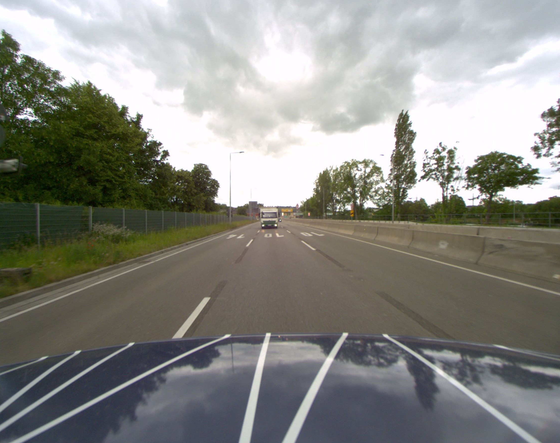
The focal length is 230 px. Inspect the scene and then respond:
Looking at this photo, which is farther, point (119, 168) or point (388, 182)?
point (388, 182)

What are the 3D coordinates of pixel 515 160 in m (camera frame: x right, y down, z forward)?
(25.97, -6.81, 26.64)

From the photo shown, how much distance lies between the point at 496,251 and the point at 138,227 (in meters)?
17.3

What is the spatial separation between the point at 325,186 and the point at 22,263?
3028 inches

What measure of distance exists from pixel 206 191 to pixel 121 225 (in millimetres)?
38922

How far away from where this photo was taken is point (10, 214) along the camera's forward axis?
7.27m

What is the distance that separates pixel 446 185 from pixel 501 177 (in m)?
11.1

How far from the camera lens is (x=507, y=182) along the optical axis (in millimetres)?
26634

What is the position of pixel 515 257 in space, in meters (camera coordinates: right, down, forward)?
(5.82, 0.89, 6.00)

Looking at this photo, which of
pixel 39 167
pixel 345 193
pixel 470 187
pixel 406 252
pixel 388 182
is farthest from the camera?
pixel 345 193

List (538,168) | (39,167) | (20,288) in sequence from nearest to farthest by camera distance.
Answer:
(20,288), (39,167), (538,168)

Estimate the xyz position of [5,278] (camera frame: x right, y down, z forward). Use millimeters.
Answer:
(-6020, 1251, 4688)

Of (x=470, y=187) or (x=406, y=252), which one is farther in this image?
(x=470, y=187)

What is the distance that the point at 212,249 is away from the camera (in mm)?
12229

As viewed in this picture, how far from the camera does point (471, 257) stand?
722 centimetres

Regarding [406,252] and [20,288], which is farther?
[406,252]

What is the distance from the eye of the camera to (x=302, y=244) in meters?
13.8

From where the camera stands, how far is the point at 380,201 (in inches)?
1985

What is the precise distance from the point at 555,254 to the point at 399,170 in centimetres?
4125

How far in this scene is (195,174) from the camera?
49.0 m

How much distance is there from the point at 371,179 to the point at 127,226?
57179 mm

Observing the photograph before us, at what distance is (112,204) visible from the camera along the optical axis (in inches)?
710

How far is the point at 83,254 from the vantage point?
7395 millimetres
